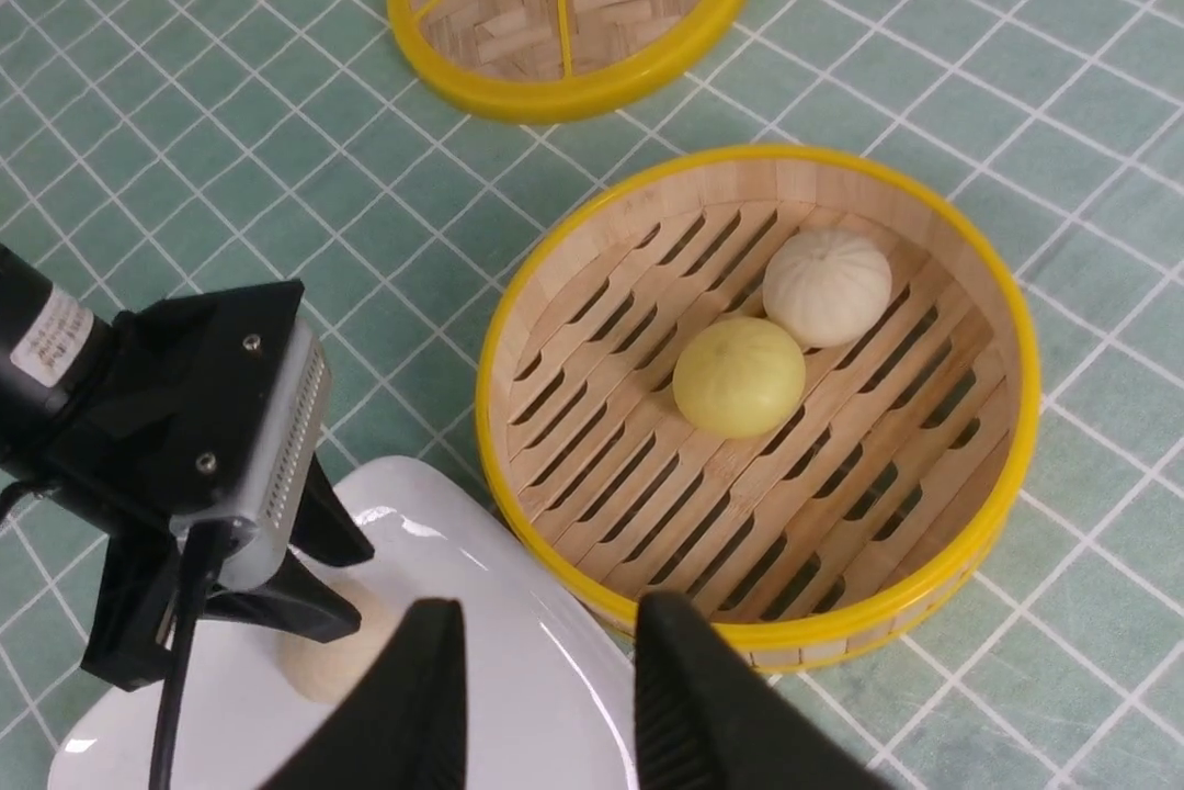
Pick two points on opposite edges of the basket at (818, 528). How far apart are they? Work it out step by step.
Actual span ≈ 22.0 cm
Edge pixels: (491, 326), (1025, 472)
Span in the image = √((1025 - 491)² + (472 - 326)²) = 554 px
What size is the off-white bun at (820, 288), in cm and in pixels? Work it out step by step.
Actual span ≈ 5.1 cm
Edge pixels: (763, 288), (890, 288)
Span in the image = 890 - 763 = 127 px
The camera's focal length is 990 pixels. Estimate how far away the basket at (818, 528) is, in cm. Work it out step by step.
Distance = focal length × actual span / span in the image = 990 × 22.0 / 554 = 39.3 cm
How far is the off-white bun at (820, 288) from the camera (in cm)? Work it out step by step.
Distance = focal length × actual span / span in the image = 990 × 5.1 / 127 = 39.8 cm
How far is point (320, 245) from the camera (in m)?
0.578
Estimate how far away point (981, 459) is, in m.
0.402
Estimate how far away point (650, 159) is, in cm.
54.0
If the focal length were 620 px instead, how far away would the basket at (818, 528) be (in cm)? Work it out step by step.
Distance = focal length × actual span / span in the image = 620 × 22.0 / 554 = 24.6 cm
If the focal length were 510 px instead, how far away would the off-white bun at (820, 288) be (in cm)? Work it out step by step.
Distance = focal length × actual span / span in the image = 510 × 5.1 / 127 = 20.5 cm
